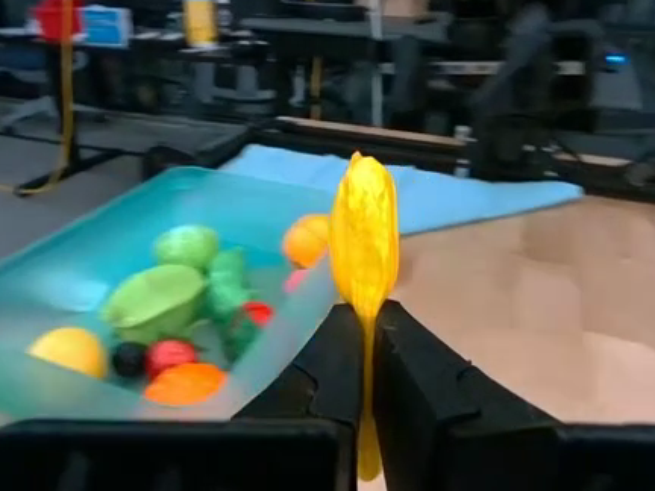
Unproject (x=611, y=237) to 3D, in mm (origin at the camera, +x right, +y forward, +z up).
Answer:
(298, 517, 9)

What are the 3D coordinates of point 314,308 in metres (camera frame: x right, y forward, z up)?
(-0.009, 0.331, -0.042)

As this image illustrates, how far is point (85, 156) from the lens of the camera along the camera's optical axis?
2992 mm

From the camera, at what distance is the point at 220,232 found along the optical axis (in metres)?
0.465

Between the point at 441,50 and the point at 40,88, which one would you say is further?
the point at 40,88

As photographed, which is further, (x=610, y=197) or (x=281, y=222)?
(x=610, y=197)

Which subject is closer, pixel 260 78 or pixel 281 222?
pixel 281 222

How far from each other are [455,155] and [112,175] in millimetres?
2527

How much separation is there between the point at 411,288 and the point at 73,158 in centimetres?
287.8

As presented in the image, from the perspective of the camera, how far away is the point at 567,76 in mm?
383

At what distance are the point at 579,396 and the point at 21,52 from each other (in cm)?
414.6

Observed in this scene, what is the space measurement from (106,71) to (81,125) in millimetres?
452

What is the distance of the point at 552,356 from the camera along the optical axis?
0.347 metres

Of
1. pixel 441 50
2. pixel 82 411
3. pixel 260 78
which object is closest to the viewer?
pixel 82 411

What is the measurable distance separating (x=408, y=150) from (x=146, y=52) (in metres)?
1.657

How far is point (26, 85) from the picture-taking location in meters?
3.573

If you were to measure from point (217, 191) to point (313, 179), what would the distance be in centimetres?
18.3

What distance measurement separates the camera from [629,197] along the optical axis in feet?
1.980

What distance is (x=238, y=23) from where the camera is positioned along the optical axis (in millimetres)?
2189

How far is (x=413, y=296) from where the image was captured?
16.00 inches

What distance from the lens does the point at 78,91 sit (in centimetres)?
360.4

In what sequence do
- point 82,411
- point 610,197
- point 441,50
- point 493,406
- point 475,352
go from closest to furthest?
1. point 493,406
2. point 82,411
3. point 475,352
4. point 441,50
5. point 610,197

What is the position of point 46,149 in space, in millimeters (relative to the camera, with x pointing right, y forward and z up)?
(-1795, 3080, 614)
